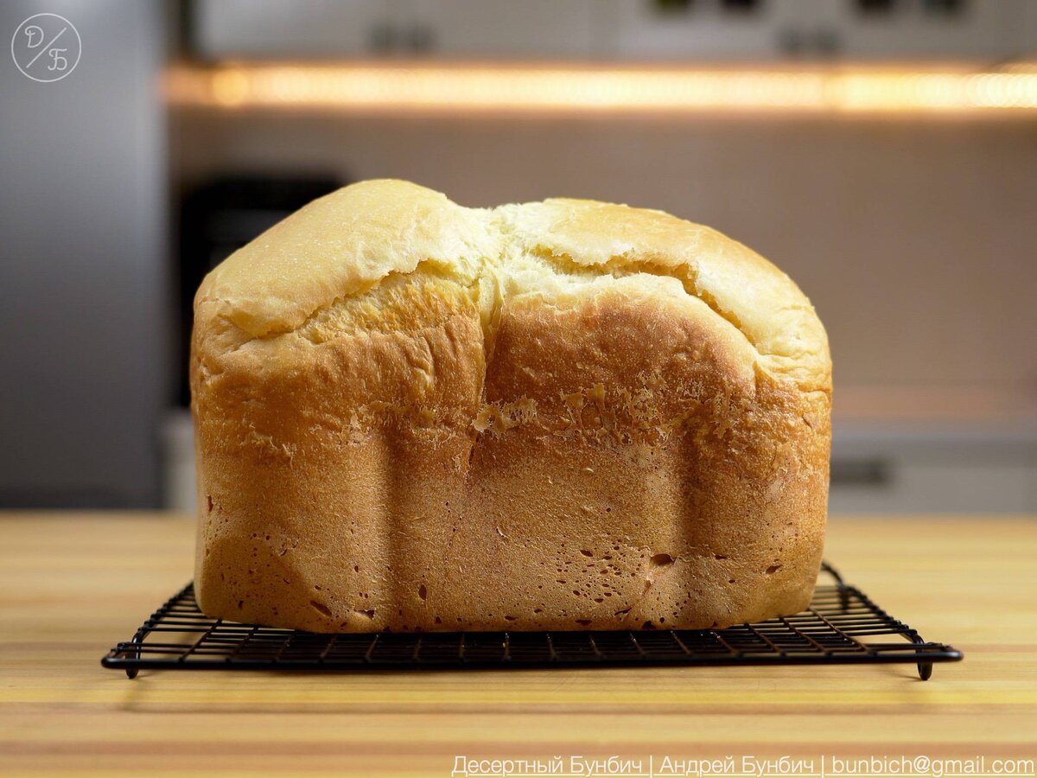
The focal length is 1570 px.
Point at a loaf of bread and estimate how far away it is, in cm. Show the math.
Location: (507, 419)
Endpoints: (196, 409), (829, 435)
Size in pixels = √((829 - 196)² + (435 - 409)²) = 634 px
Actual size ≈ 18.4 cm
Distance = focal length × actual size / size in pixels = 1570 × 18.4 / 634 = 45.6 cm
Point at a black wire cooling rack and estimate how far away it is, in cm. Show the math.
Location: (741, 644)
Endpoints: (100, 663), (953, 650)
Size in pixels = √((953 - 100)² + (663 - 650)²) = 853 px
Actual size ≈ 23.6 cm
Distance = focal length × actual size / size in pixels = 1570 × 23.6 / 853 = 43.4 cm
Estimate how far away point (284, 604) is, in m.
0.453
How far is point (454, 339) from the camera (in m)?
0.453
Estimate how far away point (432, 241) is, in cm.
45.5
